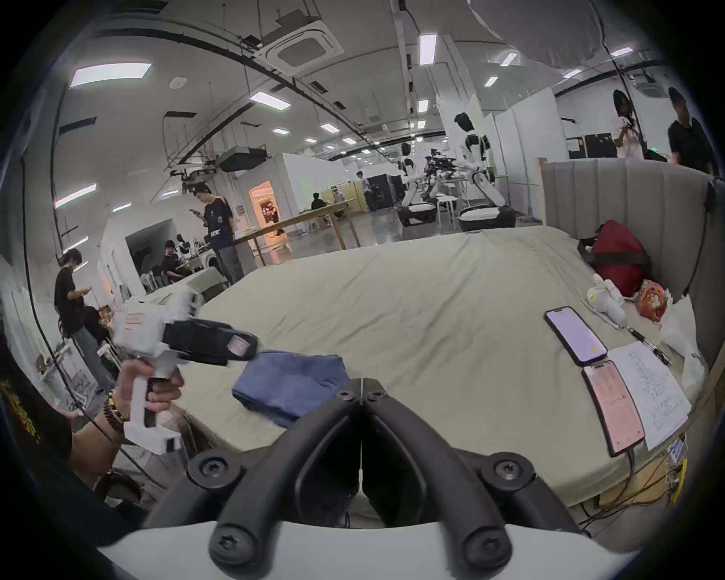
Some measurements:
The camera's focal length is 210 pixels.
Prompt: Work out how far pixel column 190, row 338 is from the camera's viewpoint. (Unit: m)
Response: 0.187 m

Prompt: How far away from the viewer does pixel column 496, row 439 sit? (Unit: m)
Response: 0.194 m

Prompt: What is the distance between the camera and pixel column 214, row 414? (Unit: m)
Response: 0.323 m

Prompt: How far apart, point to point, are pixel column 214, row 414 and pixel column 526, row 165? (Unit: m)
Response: 3.848 m

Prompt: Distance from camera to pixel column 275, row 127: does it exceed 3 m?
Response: yes

